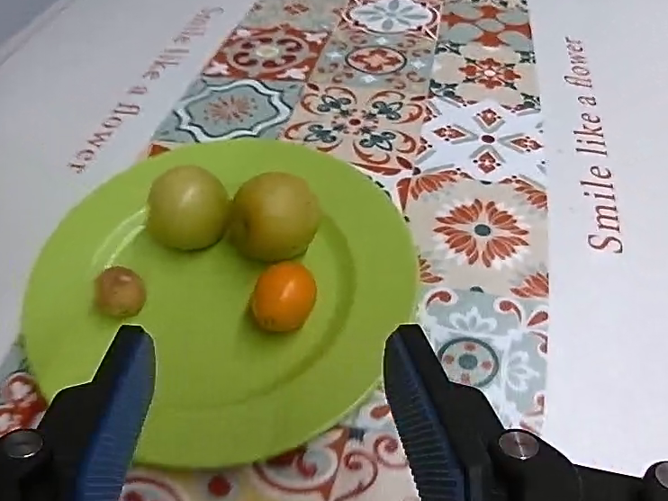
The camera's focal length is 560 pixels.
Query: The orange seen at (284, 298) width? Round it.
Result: ~0.03 meters
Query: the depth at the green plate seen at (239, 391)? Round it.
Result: ~0.25 meters
